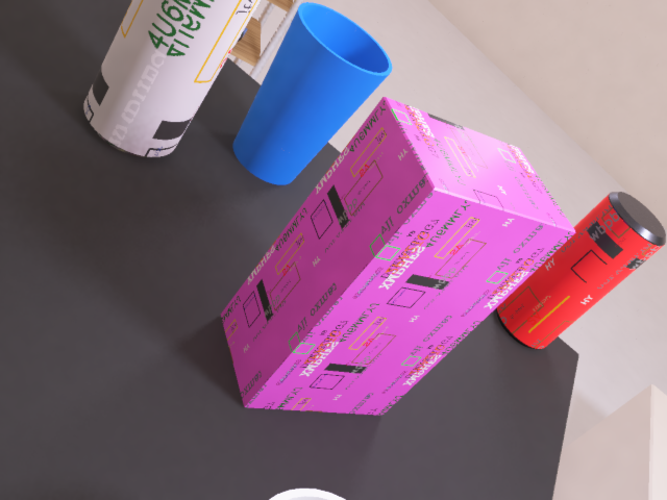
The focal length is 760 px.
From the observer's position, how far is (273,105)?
1.701 ft

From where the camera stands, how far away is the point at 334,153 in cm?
64.4

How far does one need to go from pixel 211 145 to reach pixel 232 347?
18.8cm

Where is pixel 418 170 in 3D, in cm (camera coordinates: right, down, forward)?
(3.6, -3.3, 31.6)

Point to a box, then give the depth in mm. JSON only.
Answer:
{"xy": [389, 265], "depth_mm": 337}

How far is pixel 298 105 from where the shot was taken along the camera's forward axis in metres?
0.509

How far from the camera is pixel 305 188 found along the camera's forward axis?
58.0 cm

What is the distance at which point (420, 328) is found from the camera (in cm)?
38.7

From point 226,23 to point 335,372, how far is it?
206mm

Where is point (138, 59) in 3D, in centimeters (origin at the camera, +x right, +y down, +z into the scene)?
(-11.4, -11.1, 44.2)

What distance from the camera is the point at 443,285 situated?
363 millimetres

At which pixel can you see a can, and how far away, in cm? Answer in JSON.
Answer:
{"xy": [582, 270], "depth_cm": 55.2}

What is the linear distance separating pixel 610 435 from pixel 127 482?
1463mm

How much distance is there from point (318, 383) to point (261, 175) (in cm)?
20.2

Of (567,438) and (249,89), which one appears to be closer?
(249,89)

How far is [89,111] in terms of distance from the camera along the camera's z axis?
1.560ft

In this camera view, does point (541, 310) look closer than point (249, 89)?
Yes

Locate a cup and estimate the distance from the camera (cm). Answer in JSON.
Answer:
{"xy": [309, 93], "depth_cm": 50.2}

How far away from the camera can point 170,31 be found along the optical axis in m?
0.428

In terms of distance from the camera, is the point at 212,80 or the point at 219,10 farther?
the point at 212,80
